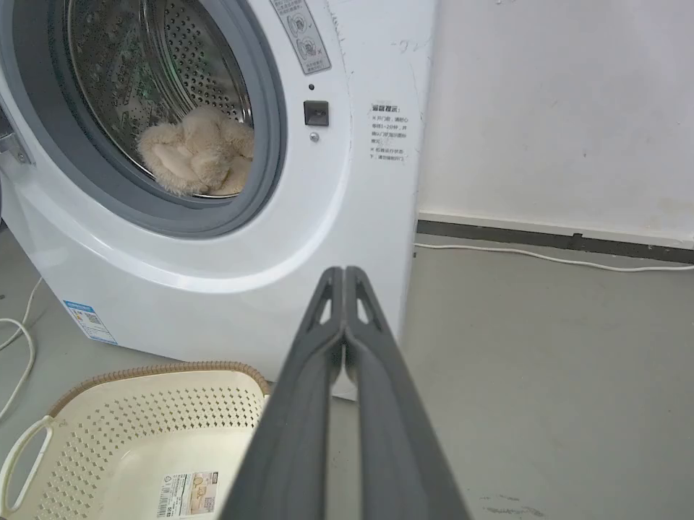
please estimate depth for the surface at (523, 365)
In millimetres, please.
672mm.
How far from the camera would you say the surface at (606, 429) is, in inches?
22.6in.
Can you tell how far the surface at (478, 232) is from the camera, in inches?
37.3in.
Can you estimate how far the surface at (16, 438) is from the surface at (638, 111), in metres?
1.304m.
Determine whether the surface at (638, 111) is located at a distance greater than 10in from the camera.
Yes.
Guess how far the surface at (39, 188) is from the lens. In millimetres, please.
473mm.
